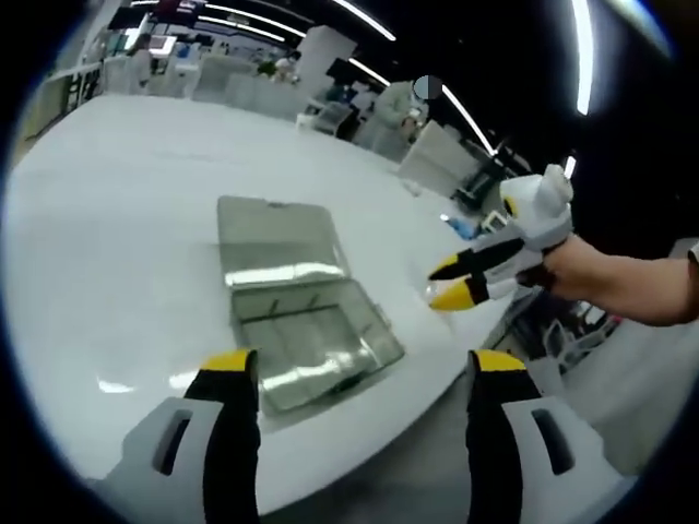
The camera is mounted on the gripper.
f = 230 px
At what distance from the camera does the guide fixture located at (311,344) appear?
9.7 in
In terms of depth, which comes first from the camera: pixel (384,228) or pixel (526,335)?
Pixel (384,228)
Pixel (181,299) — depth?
7.5 in
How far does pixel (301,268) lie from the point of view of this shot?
10.8 in
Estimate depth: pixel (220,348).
7.2 in
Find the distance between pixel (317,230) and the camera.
12.6 in
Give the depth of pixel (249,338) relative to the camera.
8.3 in
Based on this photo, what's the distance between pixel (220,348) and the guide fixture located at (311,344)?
4.1 in
